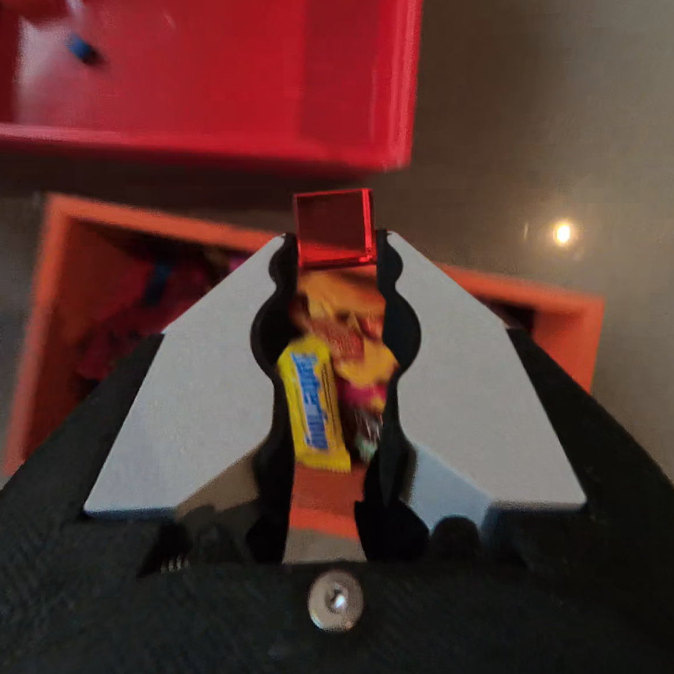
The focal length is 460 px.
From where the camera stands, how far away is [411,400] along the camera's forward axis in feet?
0.265

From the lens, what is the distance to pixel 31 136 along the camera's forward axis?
196 mm

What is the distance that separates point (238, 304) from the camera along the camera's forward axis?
0.103 metres

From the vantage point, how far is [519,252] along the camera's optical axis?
30.5 cm

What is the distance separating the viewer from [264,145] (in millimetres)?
194

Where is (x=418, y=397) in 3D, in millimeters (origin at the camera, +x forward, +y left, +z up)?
(82, -14, -9)

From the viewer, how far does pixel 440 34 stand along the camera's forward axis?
0.283m

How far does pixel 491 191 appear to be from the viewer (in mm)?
299

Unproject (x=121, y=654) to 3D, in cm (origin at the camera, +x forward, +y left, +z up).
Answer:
(5.2, 2.1, -3.1)

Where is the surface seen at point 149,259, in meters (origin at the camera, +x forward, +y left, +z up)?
(0.279, 0.114, 0.051)

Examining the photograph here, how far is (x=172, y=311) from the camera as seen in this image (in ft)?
0.853

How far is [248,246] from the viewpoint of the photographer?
0.204 metres
